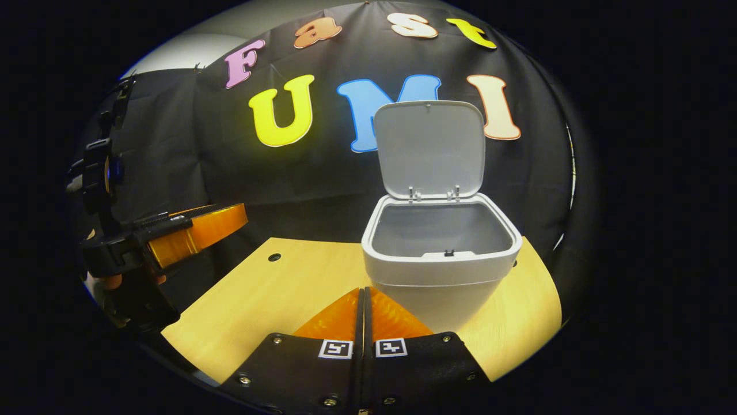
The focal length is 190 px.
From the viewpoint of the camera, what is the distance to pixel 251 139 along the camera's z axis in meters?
0.599

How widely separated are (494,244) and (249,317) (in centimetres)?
57.3

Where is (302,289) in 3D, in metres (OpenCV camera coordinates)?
(-0.171, 0.244, 0.455)

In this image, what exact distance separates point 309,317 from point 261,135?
718 millimetres

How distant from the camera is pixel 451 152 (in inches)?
10.96

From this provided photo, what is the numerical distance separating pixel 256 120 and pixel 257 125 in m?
0.028

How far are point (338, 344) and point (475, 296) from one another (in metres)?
0.212

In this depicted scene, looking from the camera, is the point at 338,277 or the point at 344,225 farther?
the point at 344,225

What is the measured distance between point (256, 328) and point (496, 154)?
36.66 inches

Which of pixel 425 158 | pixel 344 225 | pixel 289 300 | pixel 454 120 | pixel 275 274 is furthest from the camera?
pixel 344 225

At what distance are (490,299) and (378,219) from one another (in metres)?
0.405

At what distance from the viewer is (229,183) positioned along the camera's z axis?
0.711m

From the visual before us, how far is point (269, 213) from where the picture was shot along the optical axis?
75.0 centimetres

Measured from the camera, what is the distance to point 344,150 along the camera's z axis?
0.594 metres

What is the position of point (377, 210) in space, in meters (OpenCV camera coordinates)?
(0.023, -0.004, 0.308)

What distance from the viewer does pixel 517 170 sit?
1.611 ft

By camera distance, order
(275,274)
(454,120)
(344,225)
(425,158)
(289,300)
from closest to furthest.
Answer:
(454,120) → (425,158) → (289,300) → (275,274) → (344,225)

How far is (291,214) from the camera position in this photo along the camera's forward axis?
73.9 cm

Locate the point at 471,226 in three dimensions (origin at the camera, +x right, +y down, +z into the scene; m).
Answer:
(0.214, 0.032, 0.323)

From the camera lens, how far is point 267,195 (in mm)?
711

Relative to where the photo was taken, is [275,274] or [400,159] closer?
[400,159]

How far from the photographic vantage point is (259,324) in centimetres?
32.0
